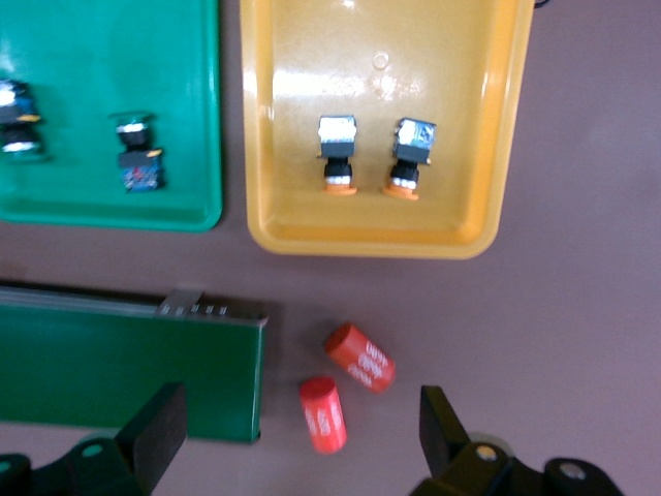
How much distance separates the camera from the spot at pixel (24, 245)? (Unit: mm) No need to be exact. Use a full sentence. Along the camera's viewing axis, the spot at pixel (24, 245) is 457 mm out.
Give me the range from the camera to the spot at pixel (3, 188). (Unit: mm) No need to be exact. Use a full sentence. Measured from the camera, the spot at pixel (3, 188) is 428 mm away.
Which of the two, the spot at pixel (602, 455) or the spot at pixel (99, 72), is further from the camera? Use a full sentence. Between the spot at pixel (602, 455) and the spot at pixel (99, 72), the greater distance from the camera belongs to the spot at pixel (602, 455).
